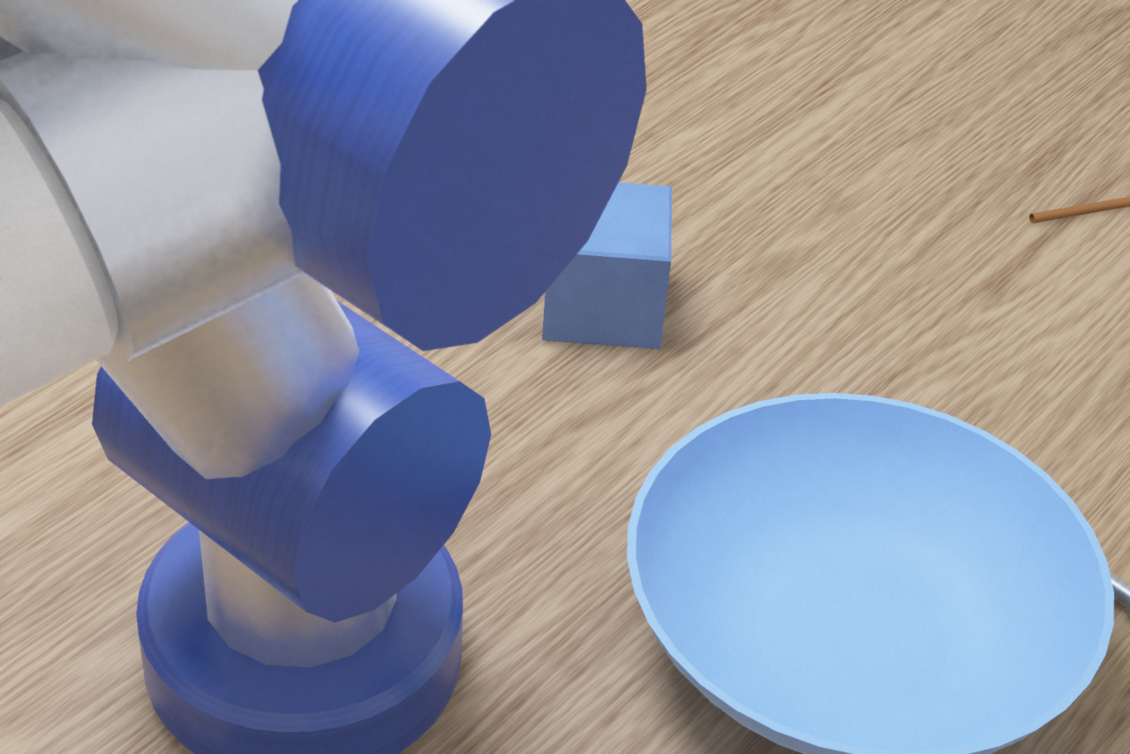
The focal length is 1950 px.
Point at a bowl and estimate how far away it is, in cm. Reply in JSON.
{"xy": [869, 577], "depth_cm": 71.7}
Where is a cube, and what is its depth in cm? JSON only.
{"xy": [617, 275], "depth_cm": 78.2}
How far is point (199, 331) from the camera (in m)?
0.50
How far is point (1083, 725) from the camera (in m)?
0.68
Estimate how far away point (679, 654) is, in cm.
63.4
